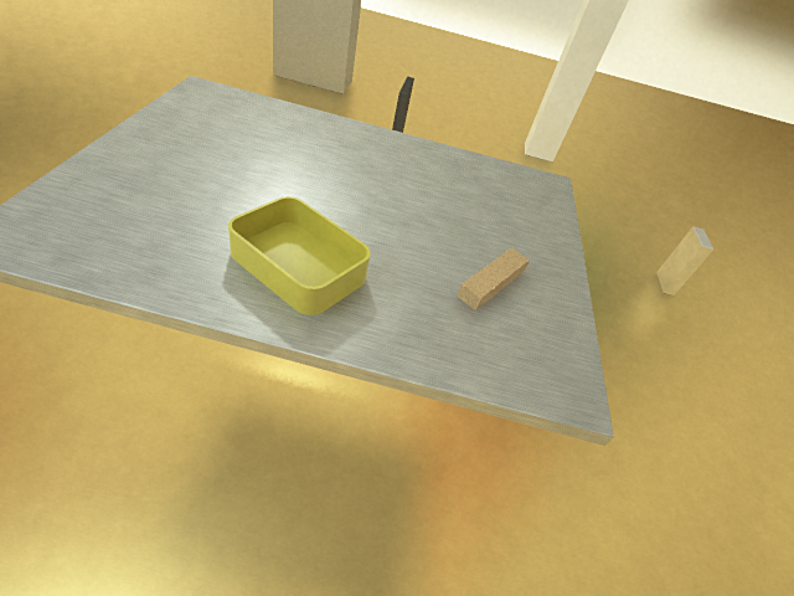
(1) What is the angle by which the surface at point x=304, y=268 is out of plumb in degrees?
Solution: roughly 90 deg
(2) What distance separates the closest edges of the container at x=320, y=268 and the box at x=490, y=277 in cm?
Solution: roughly 16.1 cm
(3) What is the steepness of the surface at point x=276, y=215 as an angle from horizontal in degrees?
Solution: roughly 90 deg
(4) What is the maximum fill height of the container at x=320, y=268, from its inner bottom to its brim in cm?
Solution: roughly 5.3 cm
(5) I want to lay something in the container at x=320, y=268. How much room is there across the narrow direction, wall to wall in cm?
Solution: roughly 13.7 cm
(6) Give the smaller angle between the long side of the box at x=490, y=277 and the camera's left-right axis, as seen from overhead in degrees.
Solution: roughly 47 deg
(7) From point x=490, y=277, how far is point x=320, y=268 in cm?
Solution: roughly 29.5 cm
